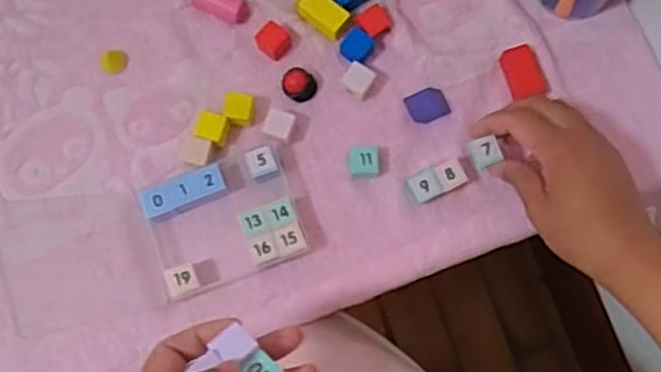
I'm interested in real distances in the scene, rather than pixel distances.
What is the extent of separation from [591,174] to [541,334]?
0.659 m

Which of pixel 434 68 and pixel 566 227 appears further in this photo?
pixel 434 68

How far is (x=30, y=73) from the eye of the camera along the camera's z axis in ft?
1.893

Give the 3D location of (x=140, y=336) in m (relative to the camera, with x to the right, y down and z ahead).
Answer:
(-0.140, 0.111, 0.520)

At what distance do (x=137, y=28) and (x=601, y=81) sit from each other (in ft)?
1.256

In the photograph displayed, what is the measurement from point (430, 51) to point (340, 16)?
77mm

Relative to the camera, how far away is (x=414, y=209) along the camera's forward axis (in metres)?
0.540

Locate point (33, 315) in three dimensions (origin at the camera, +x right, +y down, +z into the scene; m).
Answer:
(-0.223, 0.097, 0.530)

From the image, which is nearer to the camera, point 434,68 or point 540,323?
point 434,68

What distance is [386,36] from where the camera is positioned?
0.567m

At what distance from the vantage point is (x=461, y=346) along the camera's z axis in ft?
3.467

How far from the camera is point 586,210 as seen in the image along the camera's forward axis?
440mm

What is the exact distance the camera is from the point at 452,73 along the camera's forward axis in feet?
1.850

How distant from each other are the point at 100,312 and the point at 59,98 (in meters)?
0.177

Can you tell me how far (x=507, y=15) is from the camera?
575 mm

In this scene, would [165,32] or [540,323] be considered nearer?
[165,32]

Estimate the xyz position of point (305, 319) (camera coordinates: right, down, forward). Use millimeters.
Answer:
(-19, 100, 529)

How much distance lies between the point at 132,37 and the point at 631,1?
1.360 feet

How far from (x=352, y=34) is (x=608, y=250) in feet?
0.844

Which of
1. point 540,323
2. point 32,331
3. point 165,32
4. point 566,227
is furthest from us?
point 540,323

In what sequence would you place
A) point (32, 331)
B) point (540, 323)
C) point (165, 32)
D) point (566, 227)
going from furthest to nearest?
point (540, 323)
point (165, 32)
point (32, 331)
point (566, 227)

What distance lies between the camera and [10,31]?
23.03 inches

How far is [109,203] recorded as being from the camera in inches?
21.42
